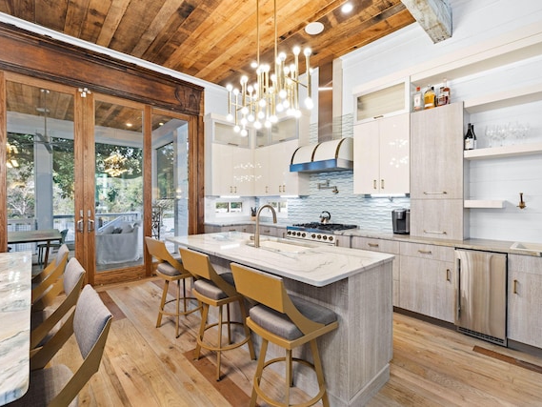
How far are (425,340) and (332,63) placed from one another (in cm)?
386

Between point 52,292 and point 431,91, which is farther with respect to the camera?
point 431,91

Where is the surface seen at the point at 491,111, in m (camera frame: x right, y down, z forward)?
(2.32, -0.97, 2.89)

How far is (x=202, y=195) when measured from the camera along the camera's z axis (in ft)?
16.6

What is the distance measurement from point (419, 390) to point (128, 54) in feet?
17.0

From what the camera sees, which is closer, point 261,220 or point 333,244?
point 333,244

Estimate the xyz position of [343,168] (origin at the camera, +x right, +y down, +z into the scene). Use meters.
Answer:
(1.01, -0.49, 3.85)

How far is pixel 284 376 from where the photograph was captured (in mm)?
2001

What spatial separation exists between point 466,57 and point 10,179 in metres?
5.34

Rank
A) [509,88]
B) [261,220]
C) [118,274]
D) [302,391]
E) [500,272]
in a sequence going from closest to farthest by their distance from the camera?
[302,391]
[500,272]
[509,88]
[118,274]
[261,220]

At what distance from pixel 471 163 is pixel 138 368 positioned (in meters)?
3.76

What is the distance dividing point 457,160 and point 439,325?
1.70 metres

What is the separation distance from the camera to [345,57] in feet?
13.6

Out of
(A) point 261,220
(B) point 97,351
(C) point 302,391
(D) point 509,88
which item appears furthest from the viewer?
(A) point 261,220

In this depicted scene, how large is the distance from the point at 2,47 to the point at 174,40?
6.37 ft

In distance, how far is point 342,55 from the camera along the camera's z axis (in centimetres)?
416

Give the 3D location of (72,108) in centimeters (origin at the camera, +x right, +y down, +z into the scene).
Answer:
(-273, -131, 379)

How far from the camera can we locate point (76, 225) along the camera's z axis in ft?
12.5

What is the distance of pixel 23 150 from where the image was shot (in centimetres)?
347

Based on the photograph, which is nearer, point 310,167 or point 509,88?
point 509,88

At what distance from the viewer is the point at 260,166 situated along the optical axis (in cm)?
522

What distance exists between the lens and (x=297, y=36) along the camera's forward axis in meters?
3.56

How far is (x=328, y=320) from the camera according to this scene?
161 cm
